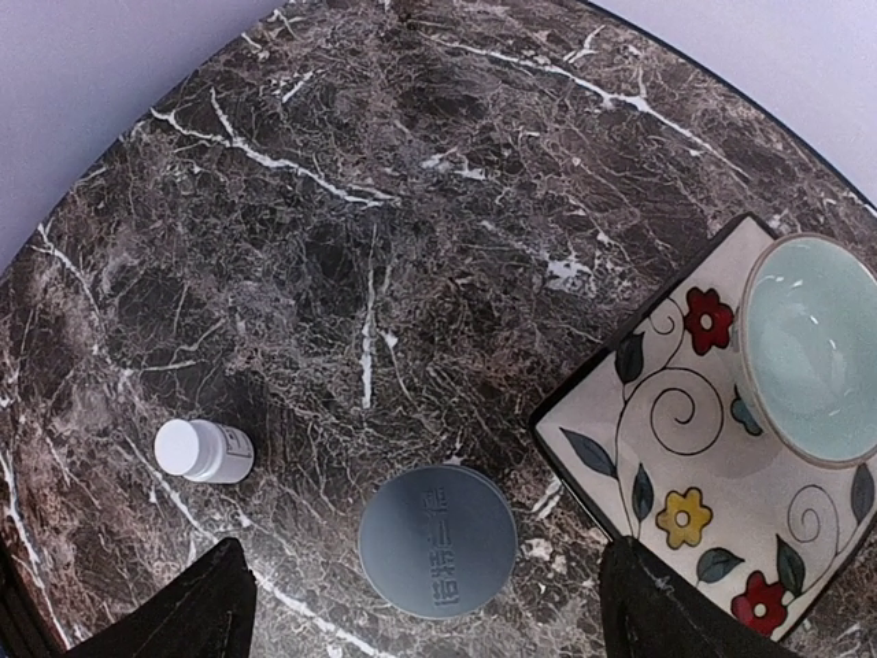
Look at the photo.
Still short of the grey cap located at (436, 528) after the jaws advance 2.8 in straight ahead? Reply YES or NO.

NO.

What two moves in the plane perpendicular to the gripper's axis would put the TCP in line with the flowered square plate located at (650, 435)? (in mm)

Right: 120 mm, then down: 63 mm.

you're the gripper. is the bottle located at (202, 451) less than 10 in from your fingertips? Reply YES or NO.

YES.

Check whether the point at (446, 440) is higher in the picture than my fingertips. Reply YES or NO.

YES.

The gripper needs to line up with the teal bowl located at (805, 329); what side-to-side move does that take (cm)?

Right: 21.0 cm.

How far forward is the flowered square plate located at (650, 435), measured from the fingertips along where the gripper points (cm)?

12.1 cm.

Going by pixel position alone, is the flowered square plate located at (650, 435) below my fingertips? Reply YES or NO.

NO.

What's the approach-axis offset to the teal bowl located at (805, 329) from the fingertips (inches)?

4.8 in.

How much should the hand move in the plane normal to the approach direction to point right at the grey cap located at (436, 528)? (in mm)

Right: 3 mm, then down: 28 mm.

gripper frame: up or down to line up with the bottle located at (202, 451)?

Down.

